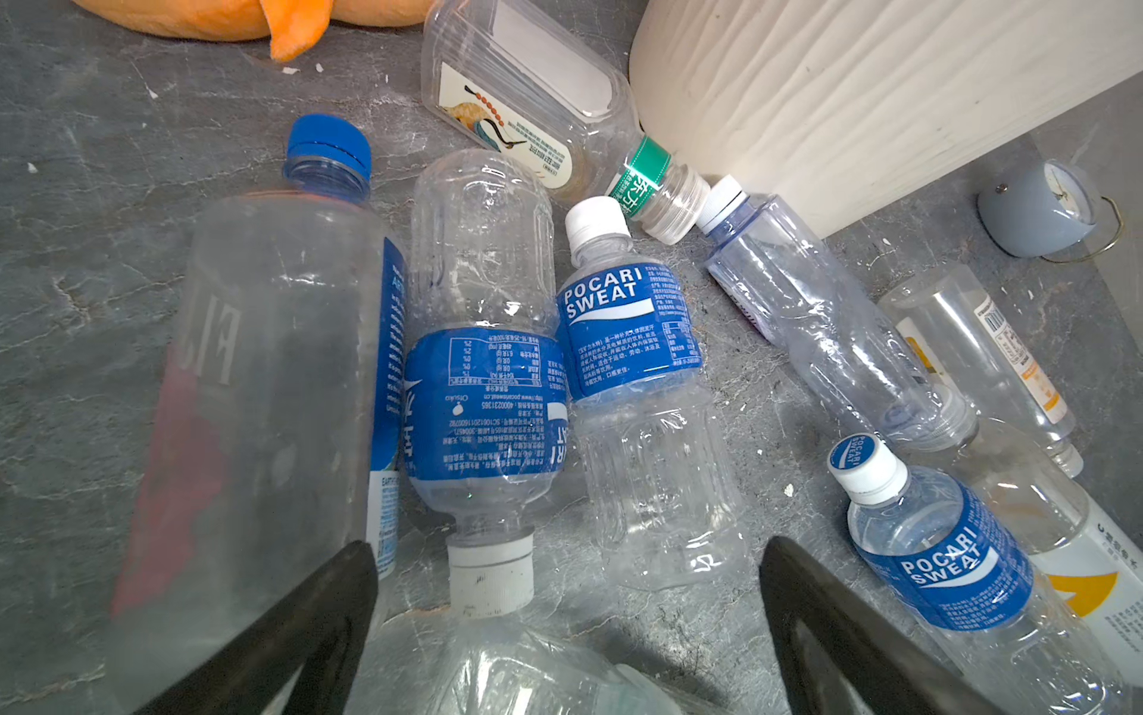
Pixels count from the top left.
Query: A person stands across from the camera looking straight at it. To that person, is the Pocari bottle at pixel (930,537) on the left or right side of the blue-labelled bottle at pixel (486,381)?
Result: left
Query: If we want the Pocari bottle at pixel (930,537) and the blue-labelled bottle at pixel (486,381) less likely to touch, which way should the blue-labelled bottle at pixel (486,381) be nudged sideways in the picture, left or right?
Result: left
